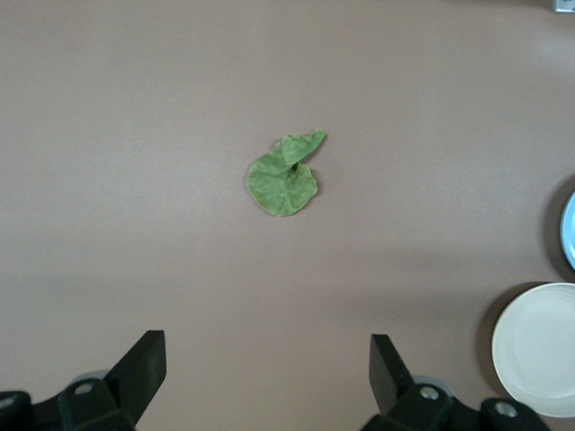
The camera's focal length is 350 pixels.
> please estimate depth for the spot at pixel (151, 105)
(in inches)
roughly 21.2 inches
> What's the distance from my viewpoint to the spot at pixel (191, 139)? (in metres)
roughly 0.539 metres
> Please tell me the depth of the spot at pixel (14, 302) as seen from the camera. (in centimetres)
roughly 54.9 centimetres
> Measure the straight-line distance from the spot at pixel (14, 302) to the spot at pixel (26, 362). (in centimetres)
roughly 9.8 centimetres
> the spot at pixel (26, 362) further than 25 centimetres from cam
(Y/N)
Y
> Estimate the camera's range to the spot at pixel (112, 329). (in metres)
roughly 0.547 metres
